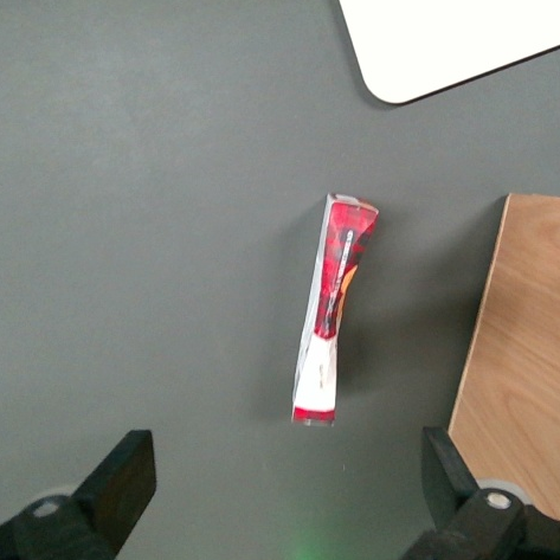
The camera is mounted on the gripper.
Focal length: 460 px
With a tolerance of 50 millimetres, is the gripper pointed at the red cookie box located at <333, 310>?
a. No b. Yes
b
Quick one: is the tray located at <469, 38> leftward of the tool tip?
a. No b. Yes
a
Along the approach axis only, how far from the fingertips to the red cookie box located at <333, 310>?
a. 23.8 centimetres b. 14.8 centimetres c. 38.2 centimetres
a
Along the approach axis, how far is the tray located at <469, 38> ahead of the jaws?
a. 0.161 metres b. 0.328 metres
b
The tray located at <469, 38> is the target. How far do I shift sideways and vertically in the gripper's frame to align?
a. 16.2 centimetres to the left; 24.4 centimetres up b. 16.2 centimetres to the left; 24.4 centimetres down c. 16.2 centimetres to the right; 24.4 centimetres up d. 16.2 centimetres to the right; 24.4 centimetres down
c
